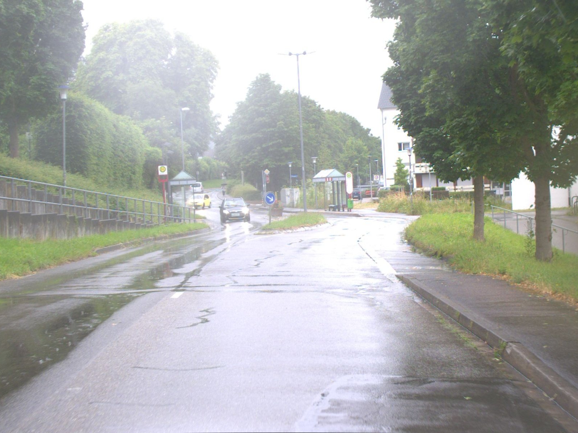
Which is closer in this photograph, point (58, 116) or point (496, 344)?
point (496, 344)

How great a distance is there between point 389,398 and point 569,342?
9.56 feet

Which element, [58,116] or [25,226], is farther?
[58,116]

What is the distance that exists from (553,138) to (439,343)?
46.4 feet

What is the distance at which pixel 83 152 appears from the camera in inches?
2128

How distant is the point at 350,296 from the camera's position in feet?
57.4

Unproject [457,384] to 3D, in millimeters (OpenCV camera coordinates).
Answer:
(1323, 1310, 9739)

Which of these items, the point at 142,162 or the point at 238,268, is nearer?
the point at 238,268

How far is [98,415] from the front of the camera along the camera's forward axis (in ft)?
27.1

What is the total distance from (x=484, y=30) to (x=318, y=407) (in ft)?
52.1

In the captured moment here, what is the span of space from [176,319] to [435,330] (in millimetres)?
3013

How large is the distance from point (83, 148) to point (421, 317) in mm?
40740

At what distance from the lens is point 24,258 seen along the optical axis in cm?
2450

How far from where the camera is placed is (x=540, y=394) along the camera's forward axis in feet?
30.8

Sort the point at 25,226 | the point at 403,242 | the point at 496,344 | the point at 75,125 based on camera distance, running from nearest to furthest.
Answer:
the point at 496,344, the point at 25,226, the point at 403,242, the point at 75,125

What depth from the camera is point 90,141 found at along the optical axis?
54.1m

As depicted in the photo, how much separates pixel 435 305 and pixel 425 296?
0.99 meters

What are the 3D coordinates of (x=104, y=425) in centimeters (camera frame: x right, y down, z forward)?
(-118, 133, 792)

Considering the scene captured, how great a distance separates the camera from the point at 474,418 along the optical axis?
27.6 feet

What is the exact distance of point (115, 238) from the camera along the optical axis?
118 feet

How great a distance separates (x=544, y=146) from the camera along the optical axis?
1059 inches

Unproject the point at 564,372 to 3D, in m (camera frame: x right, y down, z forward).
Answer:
(2.17, 1.22, 9.75)

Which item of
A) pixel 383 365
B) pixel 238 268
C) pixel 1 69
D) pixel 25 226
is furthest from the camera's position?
pixel 1 69
